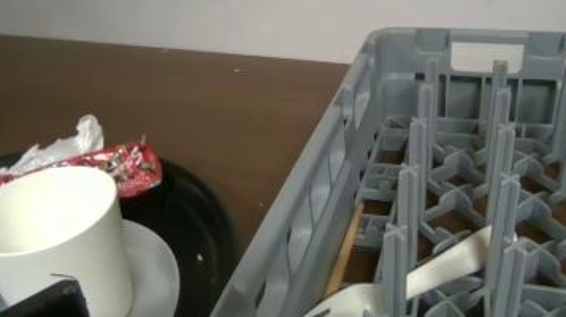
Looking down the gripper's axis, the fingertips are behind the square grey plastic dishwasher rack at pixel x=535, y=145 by 32 cm.
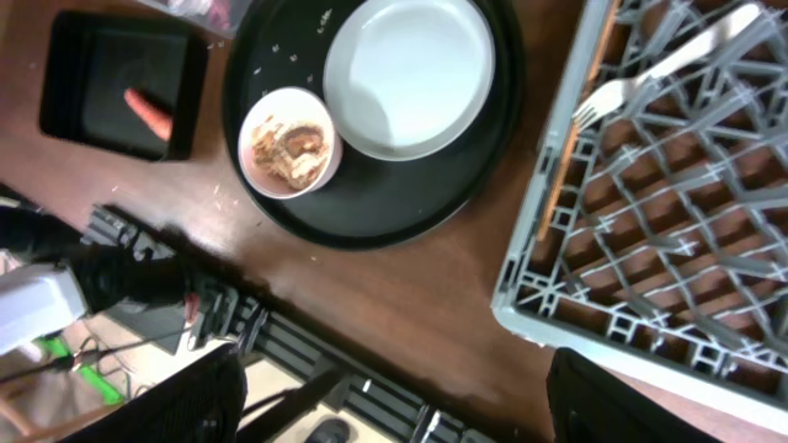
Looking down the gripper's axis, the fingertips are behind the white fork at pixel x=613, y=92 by 28 cm.
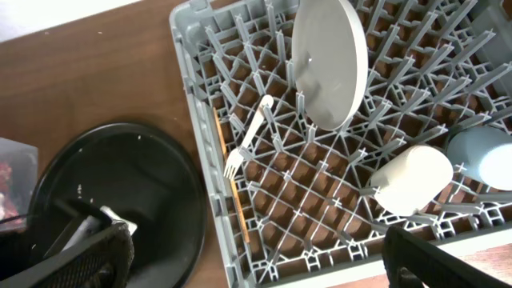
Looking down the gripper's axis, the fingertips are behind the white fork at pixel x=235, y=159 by 31 cm.
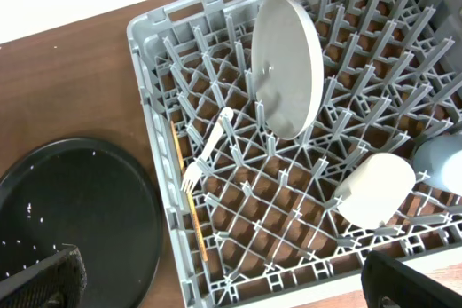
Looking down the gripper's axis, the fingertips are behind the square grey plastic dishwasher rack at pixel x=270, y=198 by 32 cm.
